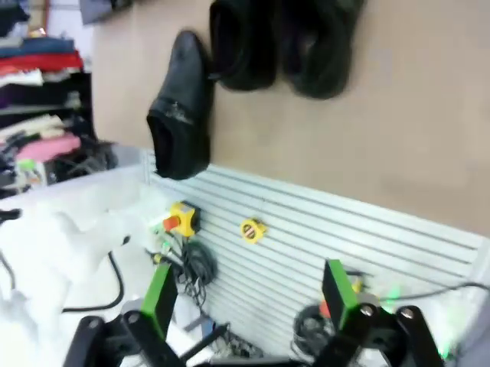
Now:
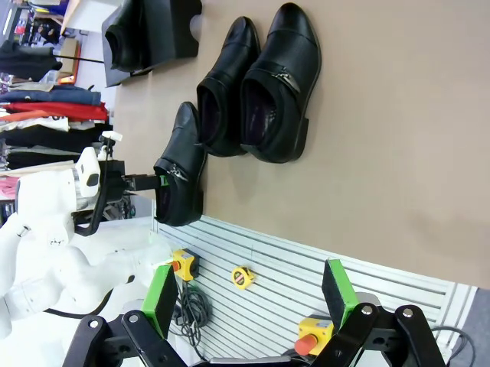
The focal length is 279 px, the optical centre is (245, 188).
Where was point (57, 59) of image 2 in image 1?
[24, 10]
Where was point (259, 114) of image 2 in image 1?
[296, 38]
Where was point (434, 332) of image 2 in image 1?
[464, 288]
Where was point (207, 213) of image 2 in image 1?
[215, 162]
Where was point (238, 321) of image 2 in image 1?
[247, 277]
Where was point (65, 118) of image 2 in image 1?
[38, 72]
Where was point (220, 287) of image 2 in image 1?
[226, 241]
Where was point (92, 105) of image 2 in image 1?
[65, 53]
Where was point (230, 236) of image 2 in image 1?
[236, 184]
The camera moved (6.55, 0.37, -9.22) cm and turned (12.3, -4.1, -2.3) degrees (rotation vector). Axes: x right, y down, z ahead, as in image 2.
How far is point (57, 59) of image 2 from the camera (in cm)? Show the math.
Same point in image 1: (24, 10)
Lens distortion: too large to triangulate
Depth by eye ≈ 150.3 cm
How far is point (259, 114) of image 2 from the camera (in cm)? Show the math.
Same point in image 1: (296, 38)
Lens distortion: too large to triangulate
Depth by eye ≈ 40.0 cm
